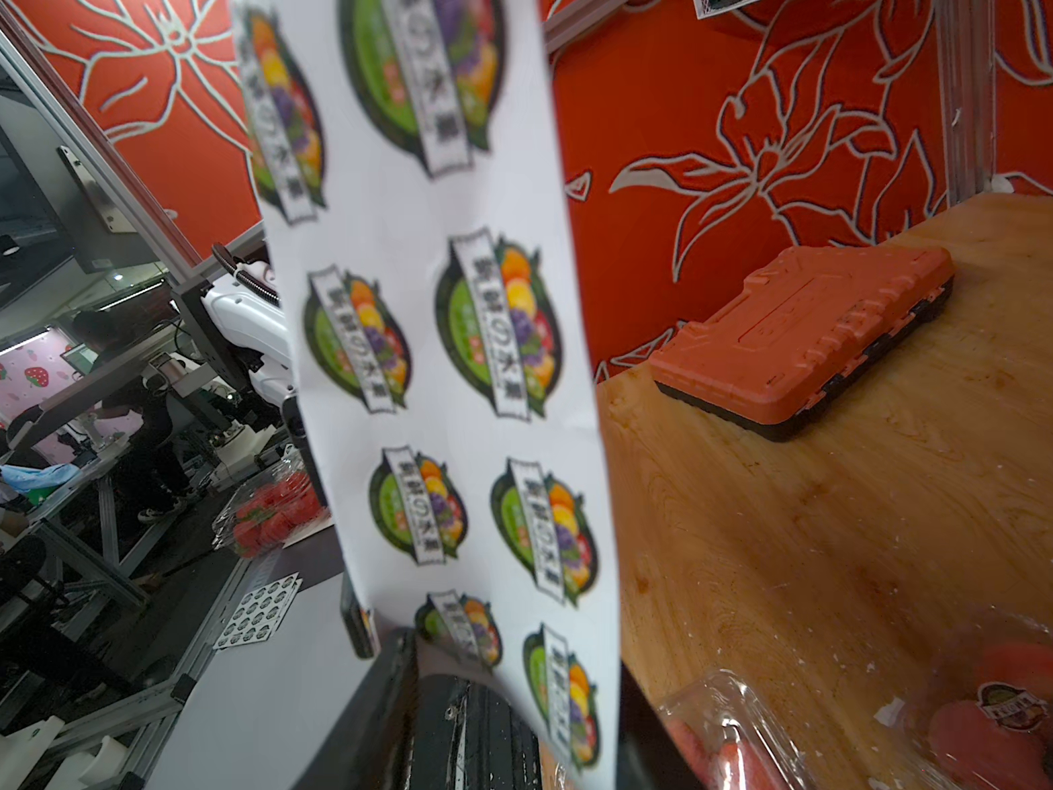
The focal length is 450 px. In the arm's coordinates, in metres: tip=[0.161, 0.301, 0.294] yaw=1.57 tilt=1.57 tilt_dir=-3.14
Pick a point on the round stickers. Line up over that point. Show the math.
Round stickers: at (499, 336)
Where the gripper would land: (500, 650)
Error right in the image ≈ 0.030 m
Error up in the image ≈ -0.001 m
Image right, in the arm's axes = (cos(yaw), sin(yaw)) = (cos(1.57), sin(1.57)) = (0.001, 1.000)
Image up, in the arm's axes = (-sin(yaw), cos(yaw)) = (-1.000, 0.001)
Move = error right × image right + error up × image up = 0.030 × (0.001, 1.000) + (-0.001) × (-1.000, 0.001) = (0.001, 0.030) m
Target = tip + move = (0.161, 0.301) + (0.001, 0.030) = (0.162, 0.331) m
Length of the move = √(0.001² + 0.030²) = 0.030 m
Lined up already (within 0.02 m)? 0.030 ≥ 0.02, so no
